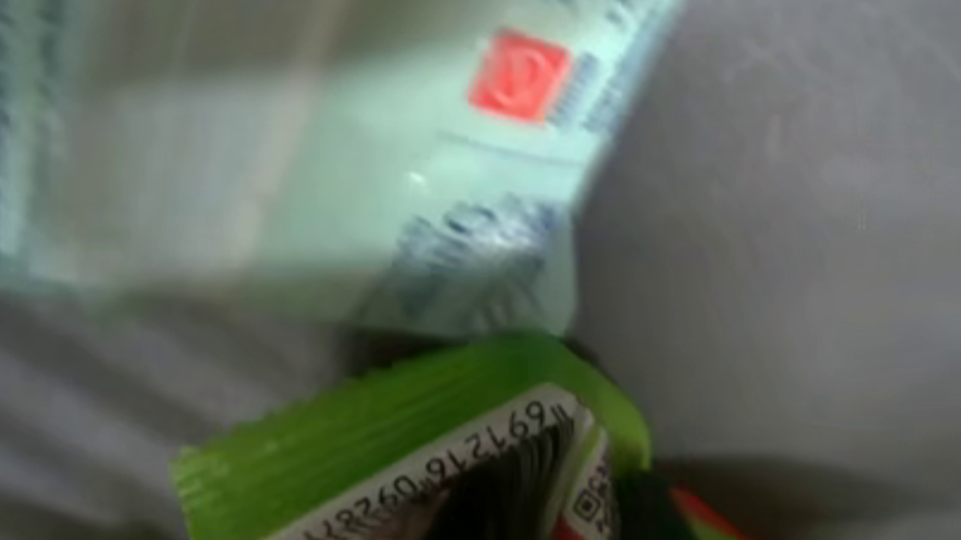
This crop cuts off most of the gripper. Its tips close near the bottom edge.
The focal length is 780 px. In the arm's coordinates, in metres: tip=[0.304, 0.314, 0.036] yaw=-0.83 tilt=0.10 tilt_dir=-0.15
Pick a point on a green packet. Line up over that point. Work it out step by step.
Green packet: pixel (314, 474)
Spot straight below the gripper: (534, 430)
Error right in the picture ≈ -0.025 m
Error up in the picture ≈ 0.011 m (measured in the arm's xy plane; from this camera angle, the point appears below the landing spot)
Picture right, in the arm's axes = (cos(yaw), sin(yaw)) = (cos(-0.83), sin(-0.83)) = (0.675, -0.738)
Picture up, in the arm's axes = (-sin(yaw), cos(yaw)) = (0.738, 0.675)
Move = error right * picture right + error up * picture up = -0.025 * (0.675, -0.738) + 0.011 * (0.738, 0.675) = (-0.009, 0.026) m
New position = tip + move = (0.304, 0.314) + (-0.009, 0.026) = (0.295, 0.340) m
Length of the move = sqrt((-0.009)^2 + 0.026^2) = 0.028 m
Already lined up (within 0.02 m)? 0.028 >= 0.02, so no
